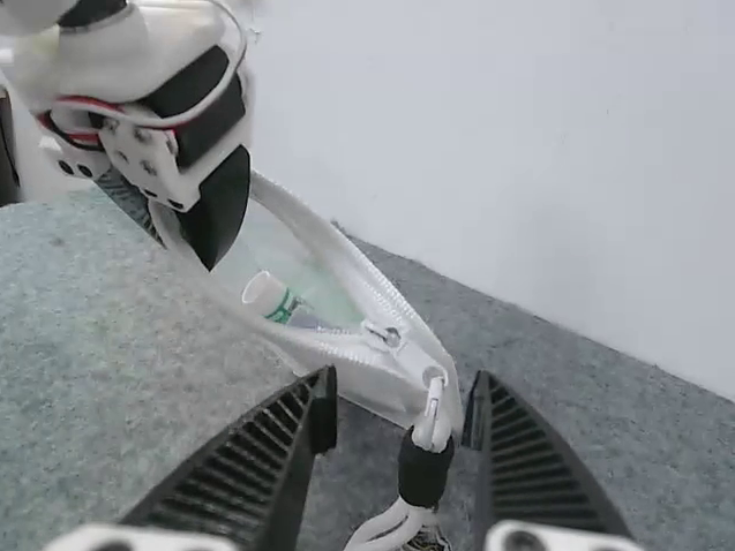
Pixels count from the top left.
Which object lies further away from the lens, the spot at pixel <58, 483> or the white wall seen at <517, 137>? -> The white wall seen at <517, 137>
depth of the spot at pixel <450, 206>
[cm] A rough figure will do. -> About 52 centimetres
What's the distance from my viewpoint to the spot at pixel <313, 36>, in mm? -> About 540 millimetres
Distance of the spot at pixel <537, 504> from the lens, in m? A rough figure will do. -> About 0.08 metres
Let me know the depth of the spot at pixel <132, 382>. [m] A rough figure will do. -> About 0.36 metres
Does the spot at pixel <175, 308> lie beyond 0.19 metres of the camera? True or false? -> True
